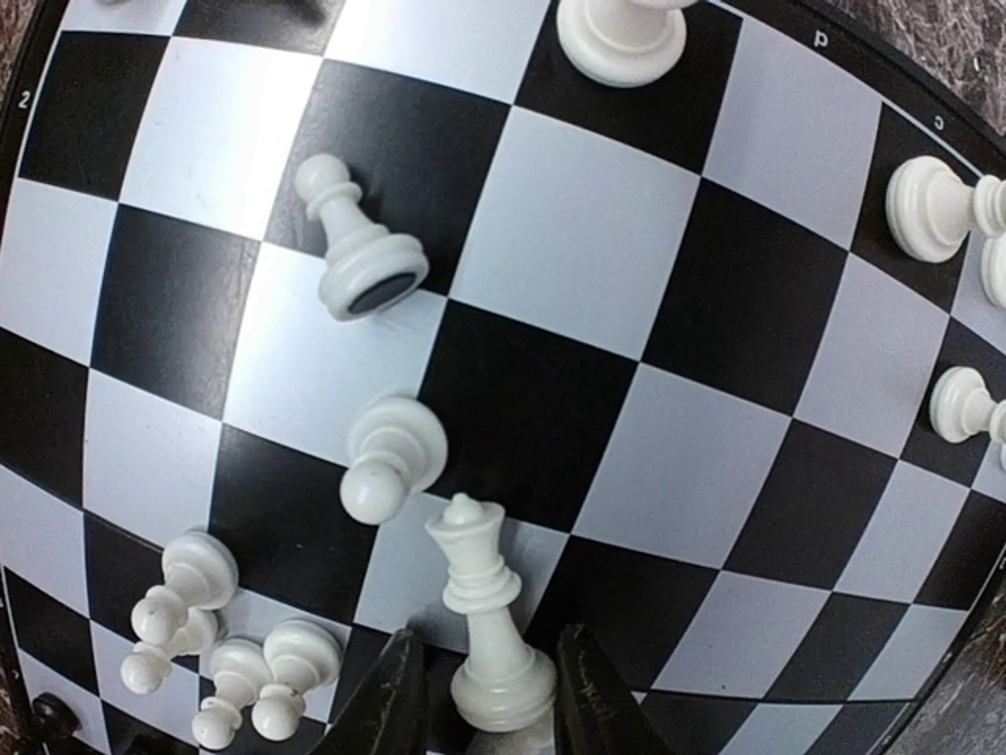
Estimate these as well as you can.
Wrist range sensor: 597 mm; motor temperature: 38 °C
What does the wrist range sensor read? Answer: The wrist range sensor reads 597 mm.
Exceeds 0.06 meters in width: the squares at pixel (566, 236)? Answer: Nope
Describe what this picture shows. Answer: A dark two-fingered gripper is around a white chess queen over a black and white chessboard, with other white pieces scattered about and some lying on their sides.
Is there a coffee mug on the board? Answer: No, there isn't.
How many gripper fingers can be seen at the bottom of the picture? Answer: Two gripper fingers can be seen.
